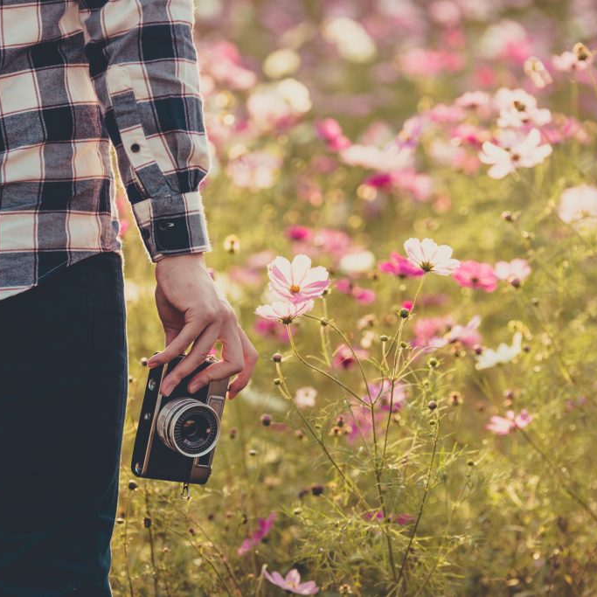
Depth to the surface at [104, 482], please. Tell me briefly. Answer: Roughly 134 cm.
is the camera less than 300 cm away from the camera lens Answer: Yes
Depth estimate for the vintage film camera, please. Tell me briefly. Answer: Approximately 139 cm.
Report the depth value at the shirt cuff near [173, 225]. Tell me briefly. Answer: 134 cm, roughly.
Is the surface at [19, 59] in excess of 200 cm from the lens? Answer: No
